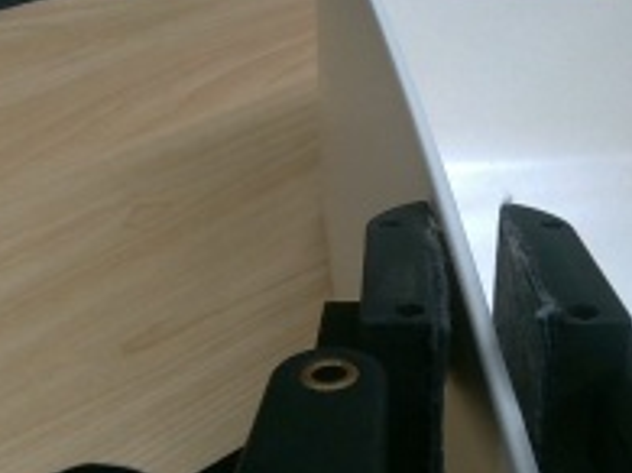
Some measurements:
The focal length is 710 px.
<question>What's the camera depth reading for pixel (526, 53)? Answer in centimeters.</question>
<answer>28.4</answer>
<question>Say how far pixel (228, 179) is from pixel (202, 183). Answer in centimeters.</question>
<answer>1.1</answer>
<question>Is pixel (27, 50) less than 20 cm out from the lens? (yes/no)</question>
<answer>No</answer>
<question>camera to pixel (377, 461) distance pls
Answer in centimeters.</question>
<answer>6.1</answer>
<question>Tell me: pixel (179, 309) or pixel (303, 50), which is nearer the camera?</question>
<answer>pixel (179, 309)</answer>
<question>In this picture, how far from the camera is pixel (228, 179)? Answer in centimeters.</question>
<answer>31.7</answer>
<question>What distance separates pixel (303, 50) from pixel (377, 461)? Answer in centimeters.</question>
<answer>35.2</answer>
